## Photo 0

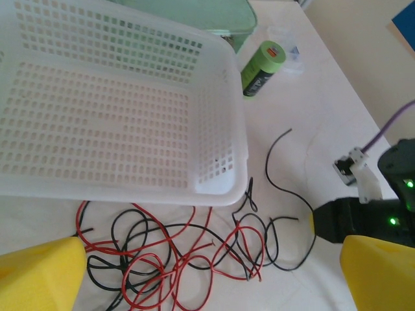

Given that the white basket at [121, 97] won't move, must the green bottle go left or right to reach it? left
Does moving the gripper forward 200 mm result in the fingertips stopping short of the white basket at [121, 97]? Yes
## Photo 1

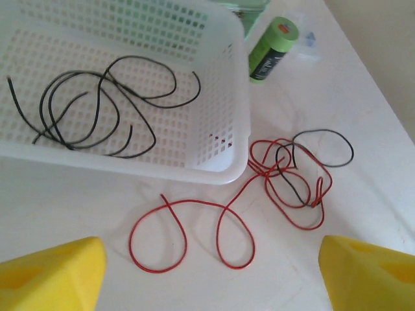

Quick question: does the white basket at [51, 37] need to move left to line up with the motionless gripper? No
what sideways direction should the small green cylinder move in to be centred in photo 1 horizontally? left
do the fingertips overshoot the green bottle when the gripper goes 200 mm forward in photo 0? No
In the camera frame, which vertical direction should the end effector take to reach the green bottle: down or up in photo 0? up
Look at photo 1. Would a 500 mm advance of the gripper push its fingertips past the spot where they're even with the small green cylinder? Yes
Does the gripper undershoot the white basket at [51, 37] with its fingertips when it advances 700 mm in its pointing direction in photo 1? No
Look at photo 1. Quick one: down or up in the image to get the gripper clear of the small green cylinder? down
